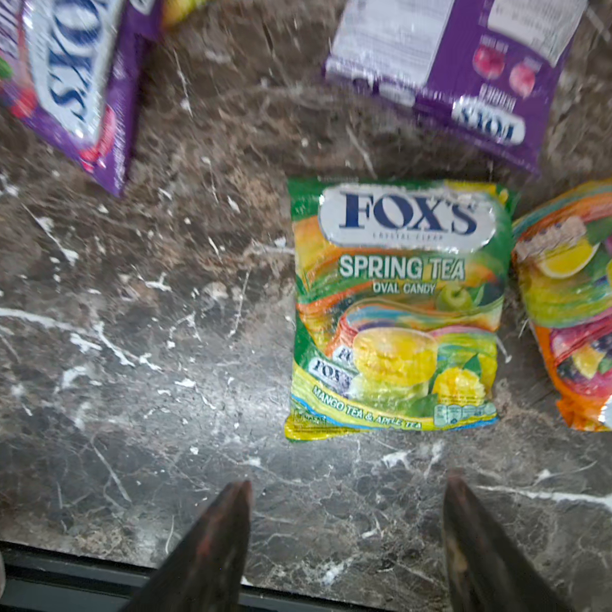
If the photo were rotated 180 degrees, which side would the berry packet at x=463, y=62 end up on, right or left? left
If the photo is cropped starting at the upper edge, would the Spring Tea packet at x=402, y=249 be removed before the berry packet at x=463, y=62? no
